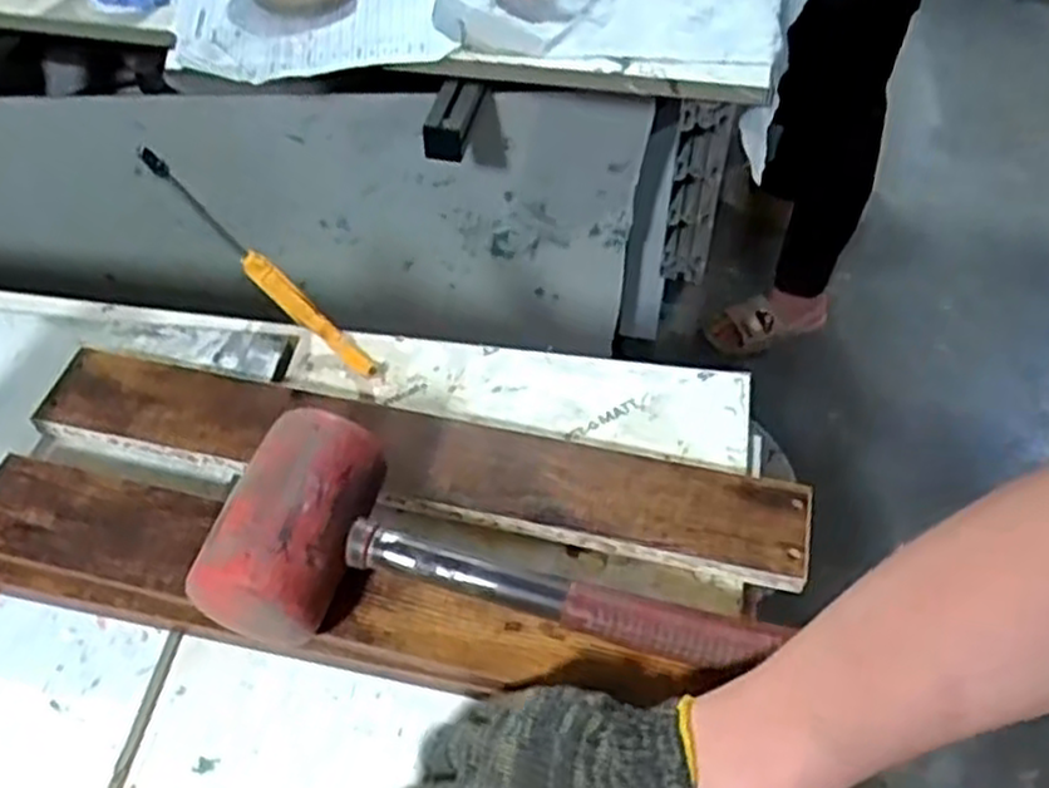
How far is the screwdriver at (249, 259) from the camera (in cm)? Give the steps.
Opposite edges: (139, 152), (371, 377)
Physical span across the view ≈ 22.0 cm
Span in the image = √((371 - 139)² + (377 - 152)²) = 323 px
Focal length ≈ 900 px
Depth = focal length × physical span / span in the image = 900 × 22.0 / 323 = 61.3 cm
